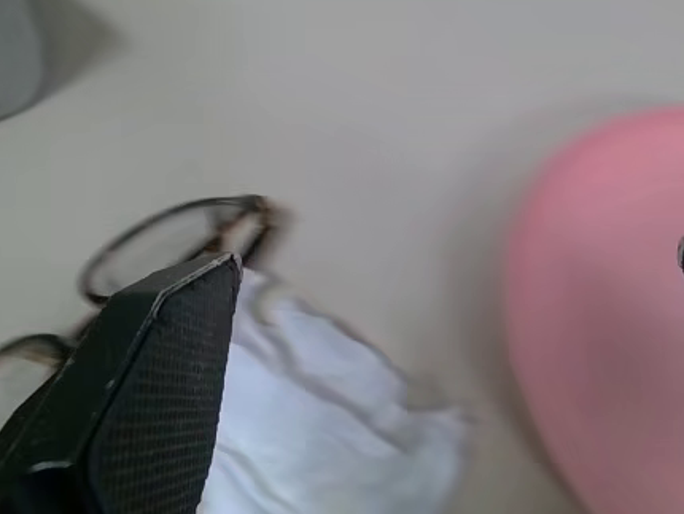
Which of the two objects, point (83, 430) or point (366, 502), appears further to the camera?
point (366, 502)

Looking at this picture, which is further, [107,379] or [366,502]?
[366,502]

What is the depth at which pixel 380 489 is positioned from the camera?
161 mm

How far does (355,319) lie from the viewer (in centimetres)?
20.1

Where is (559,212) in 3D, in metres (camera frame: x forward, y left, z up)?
(0.204, -0.072, 0.015)

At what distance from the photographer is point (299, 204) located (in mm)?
228

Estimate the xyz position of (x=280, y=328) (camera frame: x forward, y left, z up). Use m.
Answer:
(0.195, 0.018, -0.022)

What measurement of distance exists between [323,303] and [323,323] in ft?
0.034

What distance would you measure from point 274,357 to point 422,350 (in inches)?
1.76

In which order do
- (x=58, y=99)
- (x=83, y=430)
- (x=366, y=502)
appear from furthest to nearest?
(x=58, y=99)
(x=366, y=502)
(x=83, y=430)

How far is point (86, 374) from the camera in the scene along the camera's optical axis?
2.60 inches

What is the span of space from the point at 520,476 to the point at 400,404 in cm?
3.8

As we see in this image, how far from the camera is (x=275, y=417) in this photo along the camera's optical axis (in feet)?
0.573

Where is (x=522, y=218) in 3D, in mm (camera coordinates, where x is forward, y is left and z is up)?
(208, -61, 13)

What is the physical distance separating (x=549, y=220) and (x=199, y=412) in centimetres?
14.9

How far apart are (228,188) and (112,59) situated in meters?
0.092

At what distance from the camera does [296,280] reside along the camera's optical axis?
0.209m

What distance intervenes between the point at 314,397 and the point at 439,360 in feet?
0.134

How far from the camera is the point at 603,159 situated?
8.66 inches

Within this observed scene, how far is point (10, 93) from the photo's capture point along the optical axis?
0.846 ft

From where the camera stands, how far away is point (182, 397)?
0.262ft

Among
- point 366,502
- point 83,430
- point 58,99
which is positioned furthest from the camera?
point 58,99

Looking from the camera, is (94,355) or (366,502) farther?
(366,502)
